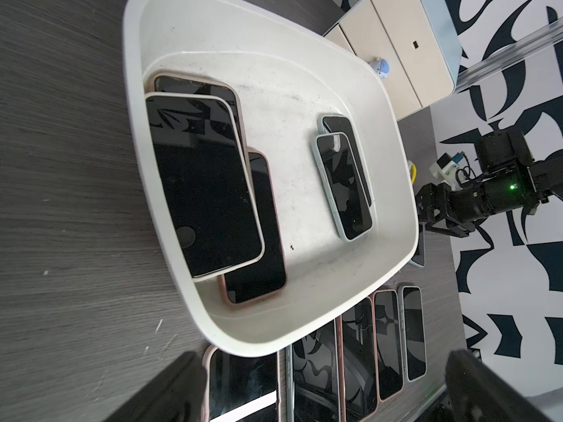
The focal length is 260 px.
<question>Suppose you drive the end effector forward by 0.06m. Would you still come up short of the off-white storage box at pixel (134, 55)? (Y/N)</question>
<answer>Y.</answer>
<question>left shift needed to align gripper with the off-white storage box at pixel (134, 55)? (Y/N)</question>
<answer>Y.</answer>
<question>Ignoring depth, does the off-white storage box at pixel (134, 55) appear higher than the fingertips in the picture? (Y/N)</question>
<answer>Y.</answer>
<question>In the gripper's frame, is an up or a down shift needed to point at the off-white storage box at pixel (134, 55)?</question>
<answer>Up.</answer>
